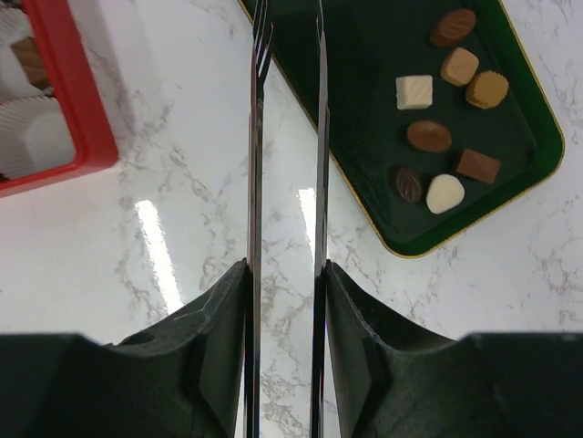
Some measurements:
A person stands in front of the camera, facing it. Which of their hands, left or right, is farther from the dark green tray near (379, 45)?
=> Right.
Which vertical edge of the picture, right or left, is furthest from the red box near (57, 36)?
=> Right.
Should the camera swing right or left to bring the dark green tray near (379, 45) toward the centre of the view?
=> Right.
